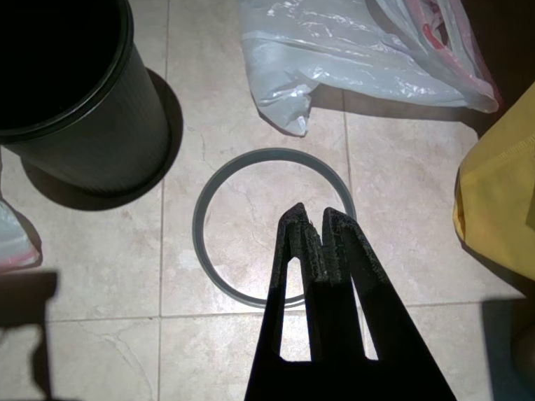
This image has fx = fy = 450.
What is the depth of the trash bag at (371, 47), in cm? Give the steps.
Real size ≈ 35.2 cm
Endpoints: (245, 63), (473, 35)
Size in pixels = √((473 - 245)² + (63 - 35)²) = 230 px
Distance = focal length × real size / size in pixels = 450 × 35.2 / 230 = 68.9 cm
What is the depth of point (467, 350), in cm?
66.5
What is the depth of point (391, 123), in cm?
74.7
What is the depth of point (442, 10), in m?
0.678
